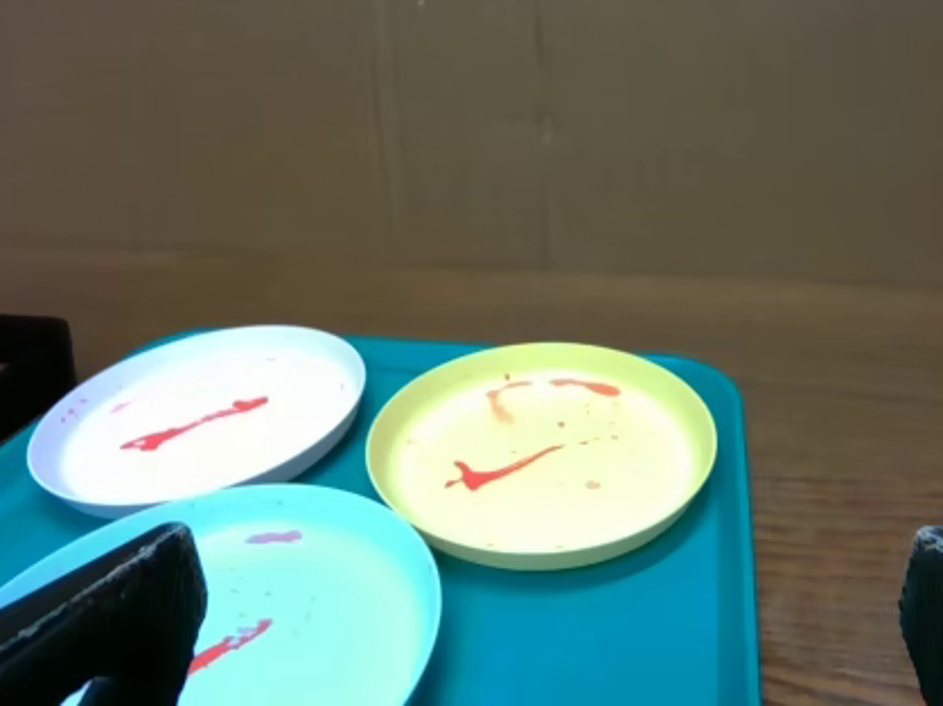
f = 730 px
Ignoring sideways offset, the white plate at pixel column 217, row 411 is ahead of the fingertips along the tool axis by 12.3 in.
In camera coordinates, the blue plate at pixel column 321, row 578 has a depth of 12.8 in.
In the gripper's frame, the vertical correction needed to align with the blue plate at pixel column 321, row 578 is 7.0 in down.
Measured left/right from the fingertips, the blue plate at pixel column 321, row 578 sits 4.0 in to the left.
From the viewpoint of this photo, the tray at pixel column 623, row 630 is 11.8 in away.
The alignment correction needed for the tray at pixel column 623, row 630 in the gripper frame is 1.2 in to the right and 7.0 in down.
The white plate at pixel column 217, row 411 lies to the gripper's left.
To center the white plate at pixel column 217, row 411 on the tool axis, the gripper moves 8.2 in to the left and 7.2 in down.
